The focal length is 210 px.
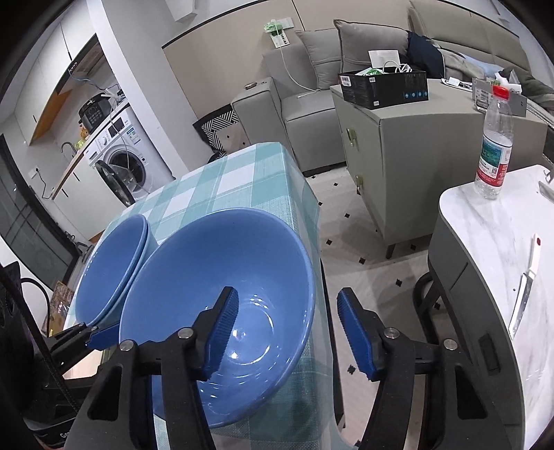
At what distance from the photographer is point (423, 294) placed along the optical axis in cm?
53.6

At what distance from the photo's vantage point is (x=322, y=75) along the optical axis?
3.333ft

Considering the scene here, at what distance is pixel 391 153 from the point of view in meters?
0.35

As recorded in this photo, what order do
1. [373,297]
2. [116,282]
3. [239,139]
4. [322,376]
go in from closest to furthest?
[322,376] < [116,282] < [373,297] < [239,139]

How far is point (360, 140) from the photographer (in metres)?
0.49

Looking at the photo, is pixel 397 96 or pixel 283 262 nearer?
pixel 283 262

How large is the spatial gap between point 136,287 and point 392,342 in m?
0.20

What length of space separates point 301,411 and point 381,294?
55.0 cm

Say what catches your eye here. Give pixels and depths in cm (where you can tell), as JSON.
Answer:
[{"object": "white marble table", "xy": [492, 242]}, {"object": "water bottle", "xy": [493, 145]}, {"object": "knife", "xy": [525, 298]}, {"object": "single blue bowl", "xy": [222, 277], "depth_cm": 19.4}]

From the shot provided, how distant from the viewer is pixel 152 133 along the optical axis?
1.02m

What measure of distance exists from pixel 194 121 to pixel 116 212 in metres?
1.15

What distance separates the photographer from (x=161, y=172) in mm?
1215

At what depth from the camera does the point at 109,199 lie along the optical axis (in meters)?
1.41

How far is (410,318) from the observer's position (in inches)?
20.38

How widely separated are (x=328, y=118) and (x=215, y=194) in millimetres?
716

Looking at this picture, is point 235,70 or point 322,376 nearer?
point 322,376

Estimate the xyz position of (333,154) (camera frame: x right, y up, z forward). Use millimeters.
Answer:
(231, 428, 990)

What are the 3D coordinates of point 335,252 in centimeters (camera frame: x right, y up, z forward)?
(17.4, -4.9, 75.6)
